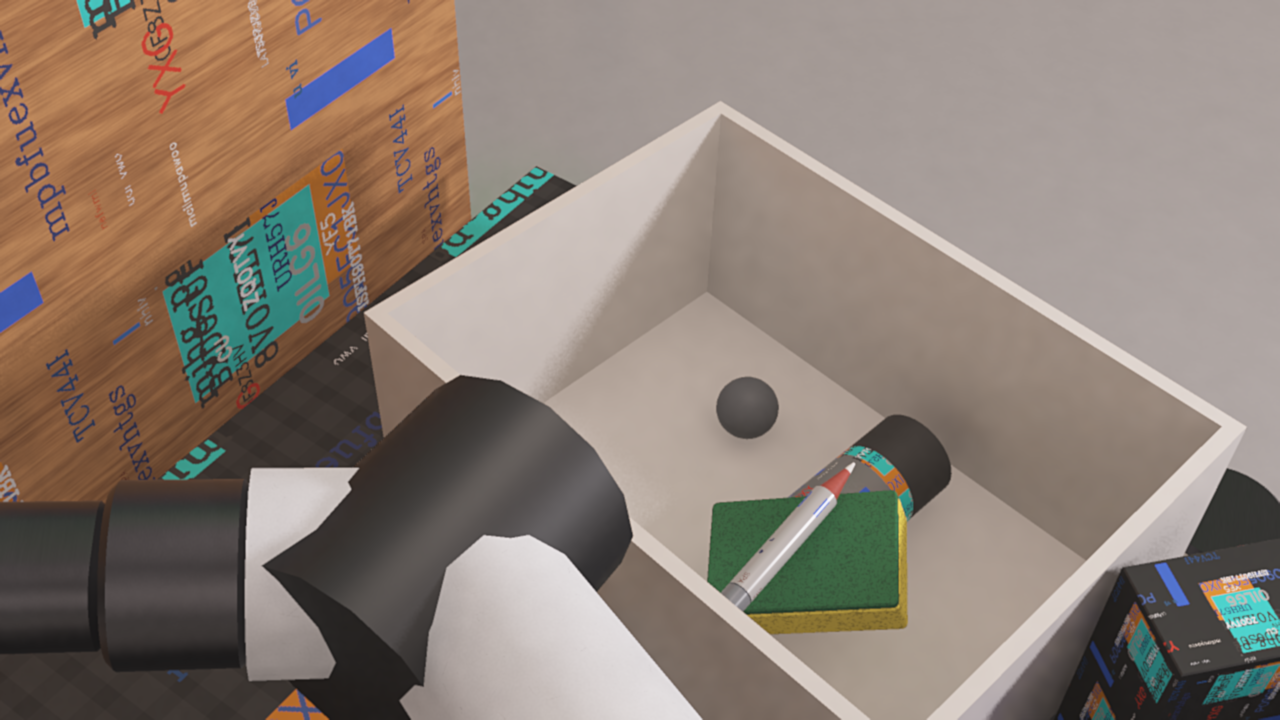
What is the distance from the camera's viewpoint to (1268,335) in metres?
2.161

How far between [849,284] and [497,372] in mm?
242

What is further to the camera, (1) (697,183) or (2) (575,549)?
(1) (697,183)

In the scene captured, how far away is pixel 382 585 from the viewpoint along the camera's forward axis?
1.630 ft

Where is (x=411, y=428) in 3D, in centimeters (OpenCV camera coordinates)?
(-8.6, 2.6, 55.4)

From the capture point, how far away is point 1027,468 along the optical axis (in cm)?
94.6

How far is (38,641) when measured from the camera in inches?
20.37

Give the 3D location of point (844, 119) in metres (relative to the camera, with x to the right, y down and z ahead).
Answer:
(0.347, -0.408, 2.492)

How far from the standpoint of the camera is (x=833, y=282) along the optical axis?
995 mm

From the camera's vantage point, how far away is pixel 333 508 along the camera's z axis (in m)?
0.526

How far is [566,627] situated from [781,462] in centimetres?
52.8

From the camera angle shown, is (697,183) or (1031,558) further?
(697,183)

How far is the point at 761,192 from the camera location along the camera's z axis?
1.003 m

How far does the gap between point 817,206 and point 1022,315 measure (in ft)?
0.527

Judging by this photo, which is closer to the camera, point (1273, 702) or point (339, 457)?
point (1273, 702)

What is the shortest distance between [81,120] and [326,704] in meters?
0.497

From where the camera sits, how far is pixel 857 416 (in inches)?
40.55
